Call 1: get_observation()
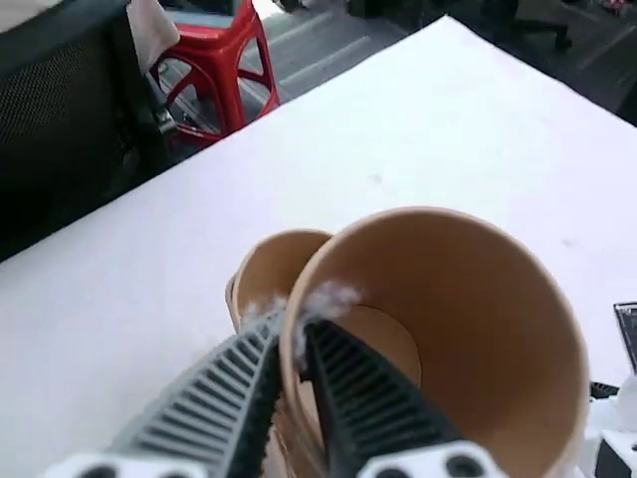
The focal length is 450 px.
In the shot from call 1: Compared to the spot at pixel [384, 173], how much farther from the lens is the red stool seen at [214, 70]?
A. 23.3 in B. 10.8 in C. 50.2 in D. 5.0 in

A. 23.3 in

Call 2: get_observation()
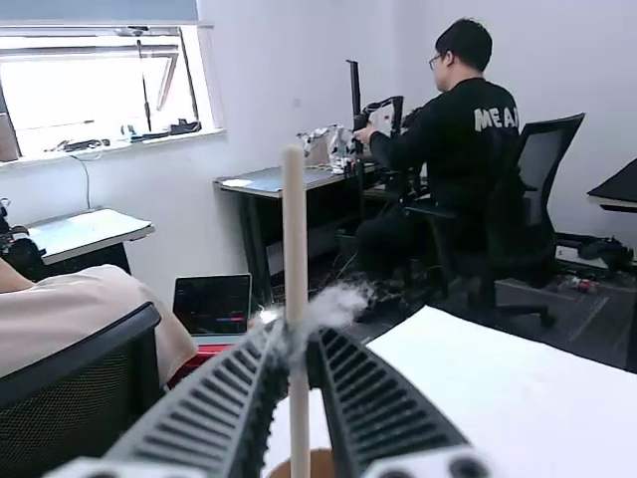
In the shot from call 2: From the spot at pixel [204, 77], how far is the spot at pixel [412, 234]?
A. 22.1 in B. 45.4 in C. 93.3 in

B. 45.4 in

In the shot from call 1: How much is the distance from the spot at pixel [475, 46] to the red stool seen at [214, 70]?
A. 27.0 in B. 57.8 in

A. 27.0 in

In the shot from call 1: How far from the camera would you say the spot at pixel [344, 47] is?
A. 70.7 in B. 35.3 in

A. 70.7 in

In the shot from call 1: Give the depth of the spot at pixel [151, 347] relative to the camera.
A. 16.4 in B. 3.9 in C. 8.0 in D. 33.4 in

A. 16.4 in

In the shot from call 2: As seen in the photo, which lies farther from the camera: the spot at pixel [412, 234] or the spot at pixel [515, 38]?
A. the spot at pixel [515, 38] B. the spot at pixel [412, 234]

A. the spot at pixel [515, 38]

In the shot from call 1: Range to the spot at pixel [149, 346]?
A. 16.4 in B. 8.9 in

A. 16.4 in

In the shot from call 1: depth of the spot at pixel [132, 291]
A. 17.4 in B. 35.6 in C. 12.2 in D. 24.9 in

A. 17.4 in

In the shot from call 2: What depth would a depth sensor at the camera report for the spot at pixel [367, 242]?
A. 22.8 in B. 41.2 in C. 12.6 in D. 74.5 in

D. 74.5 in

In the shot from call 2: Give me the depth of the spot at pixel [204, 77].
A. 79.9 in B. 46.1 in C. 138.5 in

A. 79.9 in

